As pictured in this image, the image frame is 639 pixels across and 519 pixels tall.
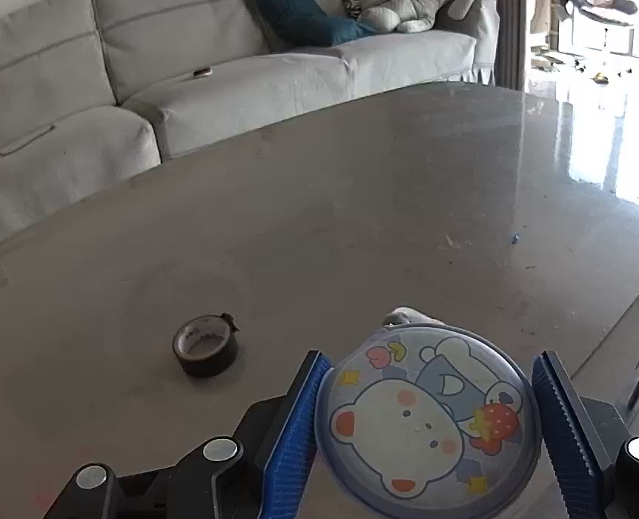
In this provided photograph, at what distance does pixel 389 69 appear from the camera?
5.314 ft

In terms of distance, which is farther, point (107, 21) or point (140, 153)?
point (107, 21)

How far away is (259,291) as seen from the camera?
0.386 metres

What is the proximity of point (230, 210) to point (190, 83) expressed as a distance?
1016mm

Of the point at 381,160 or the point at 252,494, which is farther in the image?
the point at 381,160

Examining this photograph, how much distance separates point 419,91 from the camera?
2.899ft

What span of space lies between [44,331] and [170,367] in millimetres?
172

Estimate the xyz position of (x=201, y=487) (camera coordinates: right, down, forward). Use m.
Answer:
(-0.022, 0.038, 0.070)

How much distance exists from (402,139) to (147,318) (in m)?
0.443

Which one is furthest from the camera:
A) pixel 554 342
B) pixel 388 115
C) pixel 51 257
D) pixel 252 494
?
pixel 388 115

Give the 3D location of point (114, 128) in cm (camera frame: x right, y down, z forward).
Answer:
(-60.6, -36.1, 118.4)

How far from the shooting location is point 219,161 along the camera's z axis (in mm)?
676

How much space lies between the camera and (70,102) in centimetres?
145.3

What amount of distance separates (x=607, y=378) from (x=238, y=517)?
395 mm

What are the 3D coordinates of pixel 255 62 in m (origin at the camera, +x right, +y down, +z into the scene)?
(-0.251, -0.677, 1.491)

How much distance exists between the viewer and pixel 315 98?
147.5cm

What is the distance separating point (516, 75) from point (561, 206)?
6.521 ft

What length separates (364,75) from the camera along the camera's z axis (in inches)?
61.76

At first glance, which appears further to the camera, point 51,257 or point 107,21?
point 107,21

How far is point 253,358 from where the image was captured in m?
0.319

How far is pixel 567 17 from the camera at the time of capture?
2898 mm

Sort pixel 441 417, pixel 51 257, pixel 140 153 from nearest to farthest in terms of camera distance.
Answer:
pixel 441 417 < pixel 51 257 < pixel 140 153
